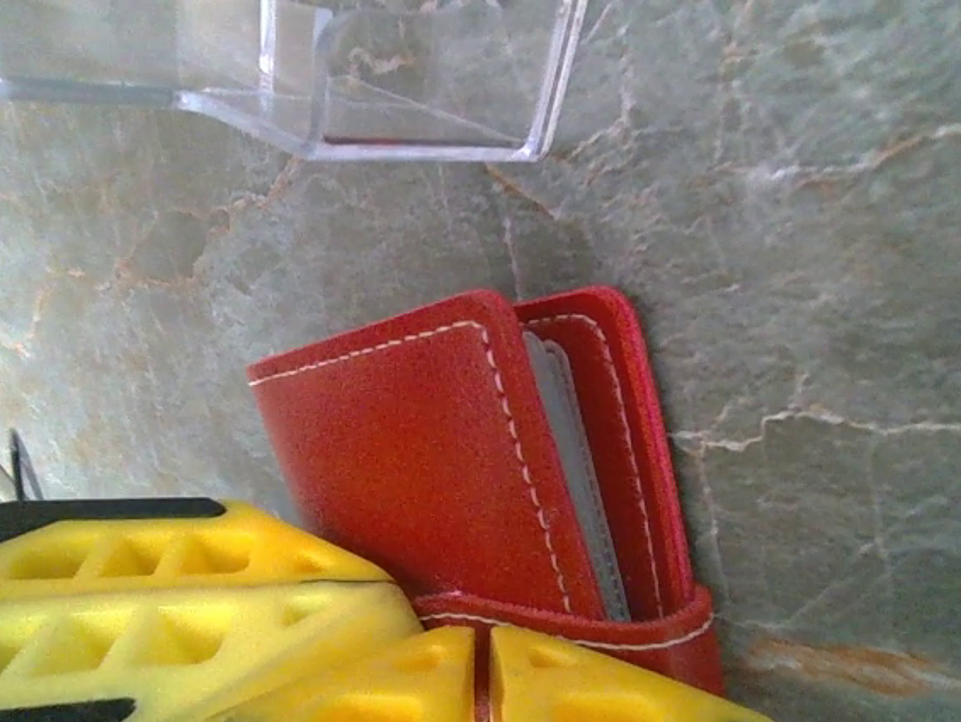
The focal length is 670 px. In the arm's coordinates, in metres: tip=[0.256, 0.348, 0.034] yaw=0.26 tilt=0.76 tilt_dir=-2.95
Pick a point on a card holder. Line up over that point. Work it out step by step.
Card holder: pixel (415, 462)
Going straight down, the gripper lands at: (571, 590)
Offset right in the picture ≈ -0.015 m
Offset up in the picture ≈ 0.025 m
Picture right, in the arm's axes = (cos(yaw), sin(yaw)) = (cos(0.26), sin(0.26)) = (0.966, 0.257)
Picture up, in the arm's axes = (-sin(yaw), cos(yaw)) = (-0.257, 0.966)
Move = offset right × picture right + offset up × picture up = -0.015 × (0.966, 0.257) + 0.025 × (-0.257, 0.966) = (-0.021, 0.020) m
Goal = tip + move = (0.256, 0.348) + (-0.021, 0.020) = (0.235, 0.368) m
Length of the move = √((-0.021)² + 0.020²) = 0.029 m
Lined up before the move (within 0.02 m)? 0.029 ≥ 0.02, so no
